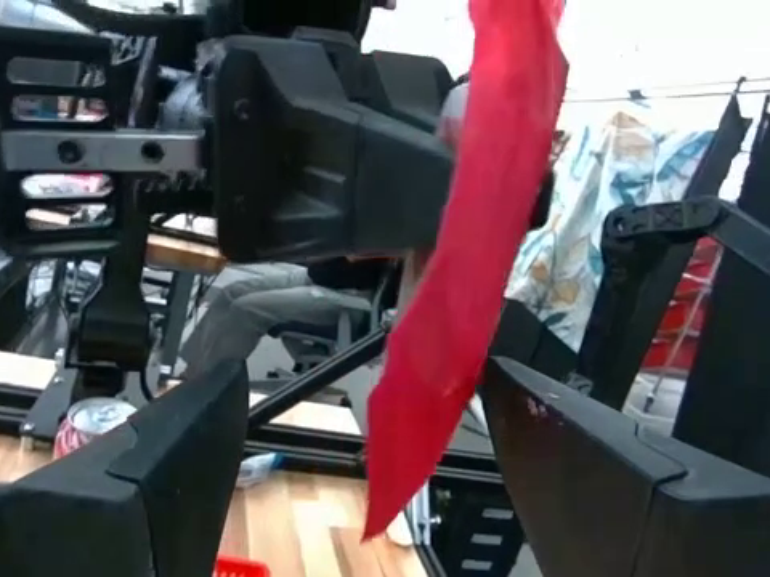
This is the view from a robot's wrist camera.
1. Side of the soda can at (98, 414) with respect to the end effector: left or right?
left
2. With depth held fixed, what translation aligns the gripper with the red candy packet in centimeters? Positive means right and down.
[+1.2, -1.4]
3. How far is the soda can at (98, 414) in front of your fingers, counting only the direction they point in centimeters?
26.4
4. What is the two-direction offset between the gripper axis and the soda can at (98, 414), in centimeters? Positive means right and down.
[-19.4, +18.0]
